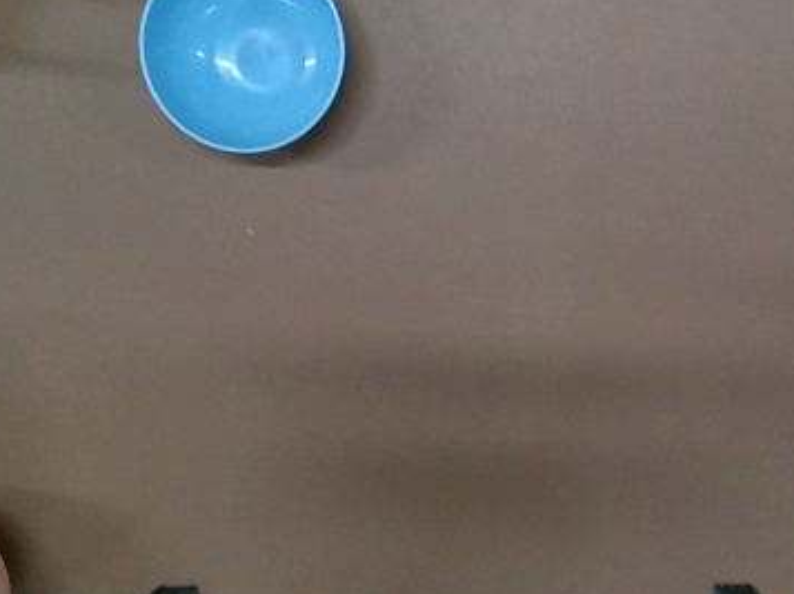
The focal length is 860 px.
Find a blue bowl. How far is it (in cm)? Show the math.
Pixel: (243, 32)
Edge pixels: (141, 46), (343, 46)
Size in the image = 343 - 141 = 202 px
Physical size ≈ 13.1 cm
Depth = focal length * physical size / size in the image = 860 * 13.1 / 202 = 55.8 cm
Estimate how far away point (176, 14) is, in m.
0.57
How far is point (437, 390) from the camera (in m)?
0.64
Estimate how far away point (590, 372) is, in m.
0.64
